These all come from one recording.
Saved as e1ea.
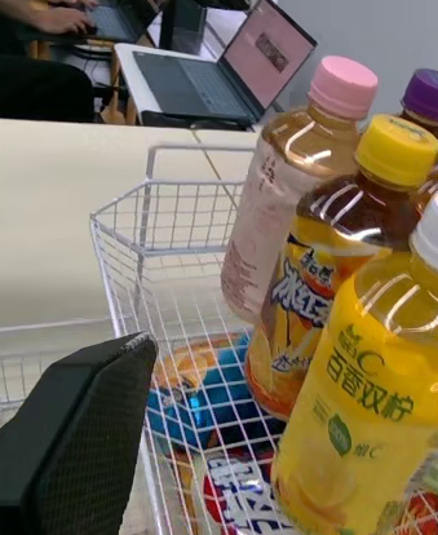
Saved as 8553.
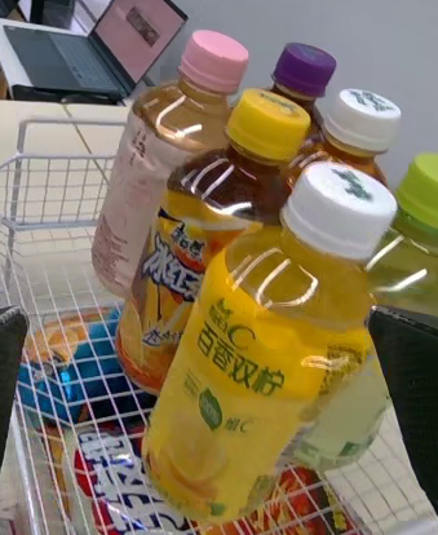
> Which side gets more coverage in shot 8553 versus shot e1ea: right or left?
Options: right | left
right
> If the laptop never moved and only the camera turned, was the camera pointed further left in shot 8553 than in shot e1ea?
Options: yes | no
no
